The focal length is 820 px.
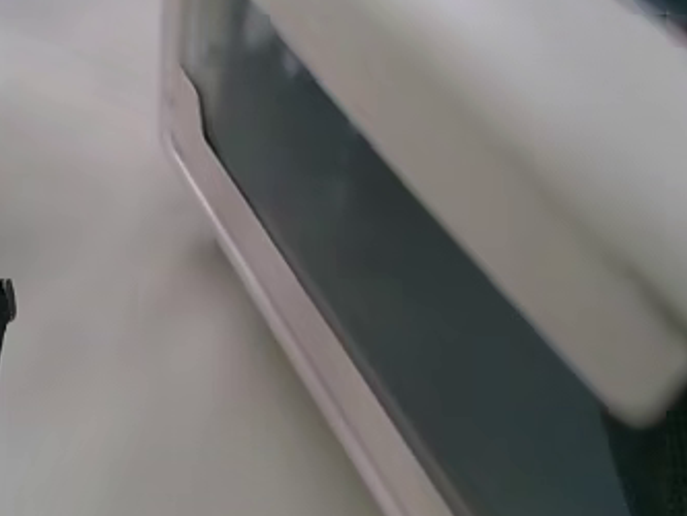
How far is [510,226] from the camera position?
88 mm

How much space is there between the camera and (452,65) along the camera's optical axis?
8.9 centimetres

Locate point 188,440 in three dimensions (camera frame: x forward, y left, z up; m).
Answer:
(0.231, 0.044, -0.052)

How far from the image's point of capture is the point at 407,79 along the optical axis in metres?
0.098

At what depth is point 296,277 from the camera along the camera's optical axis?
0.682 feet

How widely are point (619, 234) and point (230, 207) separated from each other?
6.60 inches

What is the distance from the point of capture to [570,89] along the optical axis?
3.17 inches

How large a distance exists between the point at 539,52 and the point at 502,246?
0.068 feet

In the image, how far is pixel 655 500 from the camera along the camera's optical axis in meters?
0.086

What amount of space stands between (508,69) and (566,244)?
19mm

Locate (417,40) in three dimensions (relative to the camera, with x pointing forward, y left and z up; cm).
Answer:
(9.4, -0.8, 2.5)

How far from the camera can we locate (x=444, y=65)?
0.090 meters

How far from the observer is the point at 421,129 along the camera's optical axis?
0.321 feet

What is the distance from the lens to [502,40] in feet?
0.281

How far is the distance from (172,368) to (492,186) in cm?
17.9

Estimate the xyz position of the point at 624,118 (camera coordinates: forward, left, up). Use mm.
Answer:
(78, -26, 13)
